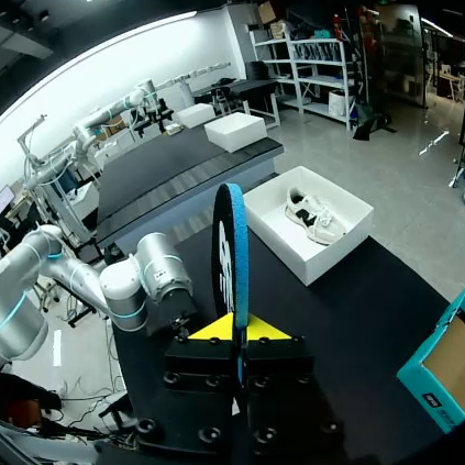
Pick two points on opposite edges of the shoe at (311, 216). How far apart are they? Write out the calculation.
Physical size ≈ 10.8 cm
Endpoints: (303, 225), (324, 204)
Size in the image = √((324 − 303)² + (225 − 204)²) = 30 px
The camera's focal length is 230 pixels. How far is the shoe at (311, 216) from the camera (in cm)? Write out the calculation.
Depth = focal length × physical size ÷ size in the image = 230 × 10.8 ÷ 30 = 82.8 cm
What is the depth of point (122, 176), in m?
1.72
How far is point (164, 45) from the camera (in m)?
3.16
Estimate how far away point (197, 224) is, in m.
1.02
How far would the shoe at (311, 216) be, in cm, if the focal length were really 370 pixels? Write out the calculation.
Depth = focal length × physical size ÷ size in the image = 370 × 10.8 ÷ 30 = 133.2 cm
